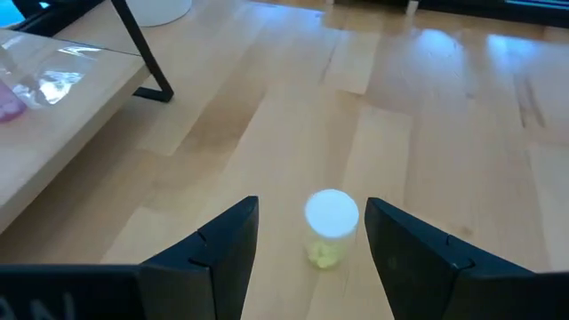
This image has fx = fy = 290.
Question: Let me know the depth of the point at (540, 87).
Answer: Maybe 11.1 inches.

Question: As seen in the photo, which lies farther from the camera: the point at (113, 132) or the point at (284, 183)?
Answer: The point at (113, 132) lies farther out.

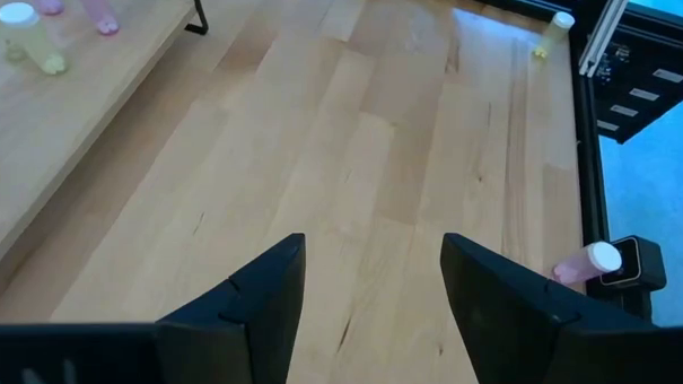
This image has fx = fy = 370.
Question: Let me know the depth of the point at (409, 176).
Answer: Maybe 16.3 inches.

Question: As seen in the photo, which lies farther from the camera: the point at (108, 243) or the point at (447, 227)?
Answer: The point at (447, 227) lies farther out.

